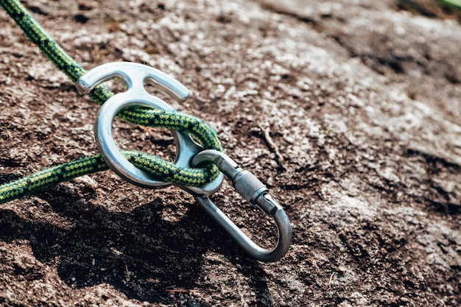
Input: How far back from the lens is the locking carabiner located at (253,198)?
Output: 0.565m.
